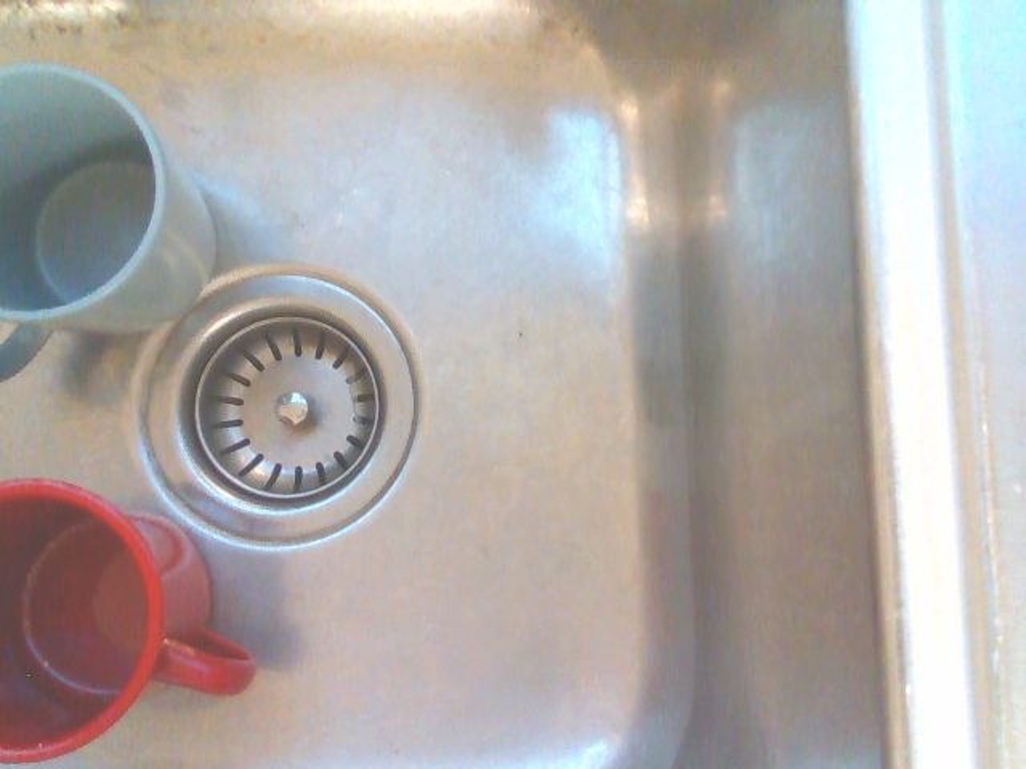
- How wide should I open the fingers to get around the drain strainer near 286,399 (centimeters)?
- 7.9 cm.
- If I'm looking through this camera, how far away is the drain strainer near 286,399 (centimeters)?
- 42.0 cm.
